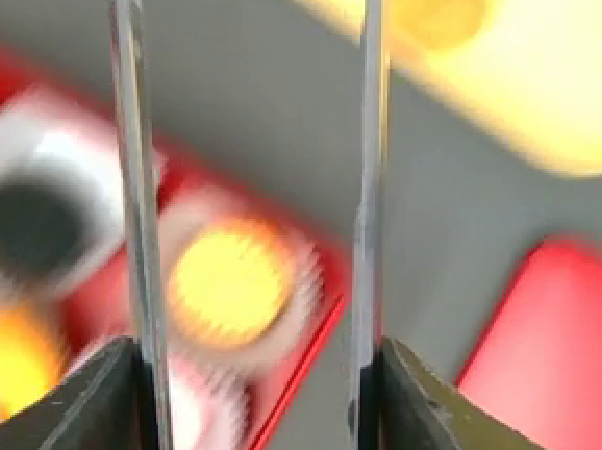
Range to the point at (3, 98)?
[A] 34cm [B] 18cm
[A]
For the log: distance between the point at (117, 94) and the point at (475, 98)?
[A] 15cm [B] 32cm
[A]
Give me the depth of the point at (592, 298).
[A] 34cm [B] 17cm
[A]
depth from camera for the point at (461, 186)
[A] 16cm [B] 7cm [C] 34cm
[C]
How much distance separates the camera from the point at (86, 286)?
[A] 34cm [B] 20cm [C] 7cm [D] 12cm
[A]
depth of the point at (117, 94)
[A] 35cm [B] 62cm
[A]
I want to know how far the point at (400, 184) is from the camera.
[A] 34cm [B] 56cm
[A]
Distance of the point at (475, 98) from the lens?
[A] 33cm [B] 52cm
[A]
